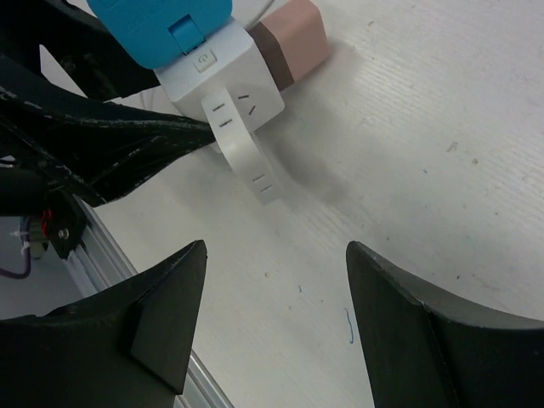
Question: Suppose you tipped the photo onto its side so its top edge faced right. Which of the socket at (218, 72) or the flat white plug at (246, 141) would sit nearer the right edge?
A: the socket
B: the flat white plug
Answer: A: the socket

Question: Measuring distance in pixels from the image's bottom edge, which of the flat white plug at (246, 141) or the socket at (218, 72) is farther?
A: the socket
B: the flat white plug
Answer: A: the socket

